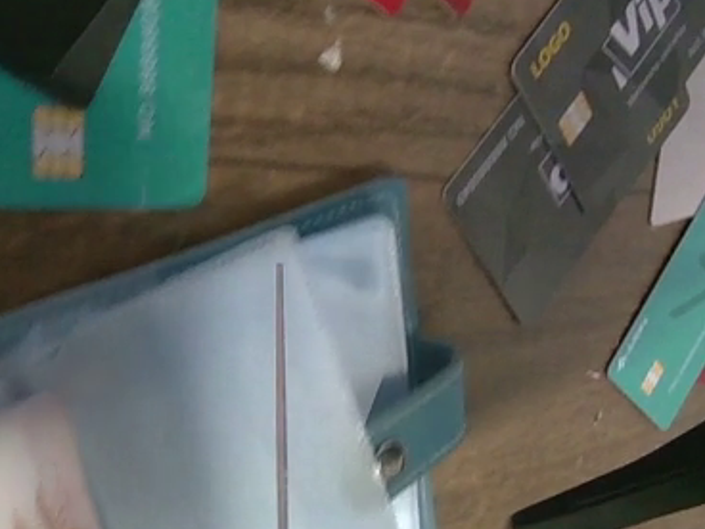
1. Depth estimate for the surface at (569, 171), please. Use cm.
I'd say 20.7 cm.
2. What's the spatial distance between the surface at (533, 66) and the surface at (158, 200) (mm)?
Straight line: 101 mm.
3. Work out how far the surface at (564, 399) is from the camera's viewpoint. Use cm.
23.3 cm.
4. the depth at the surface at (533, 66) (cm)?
About 18.9 cm from the camera.
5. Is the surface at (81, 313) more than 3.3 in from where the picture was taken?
yes
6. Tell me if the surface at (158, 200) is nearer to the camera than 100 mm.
no
